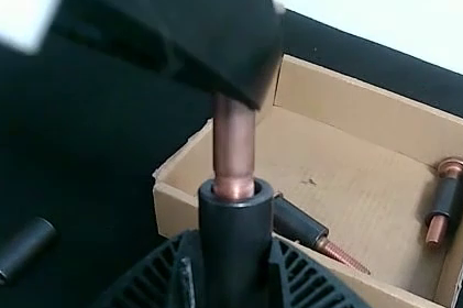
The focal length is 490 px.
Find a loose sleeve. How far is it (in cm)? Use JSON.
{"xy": [19, 251], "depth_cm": 25.0}
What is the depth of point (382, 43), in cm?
47.7
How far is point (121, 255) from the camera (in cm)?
26.6
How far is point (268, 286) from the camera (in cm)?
12.4
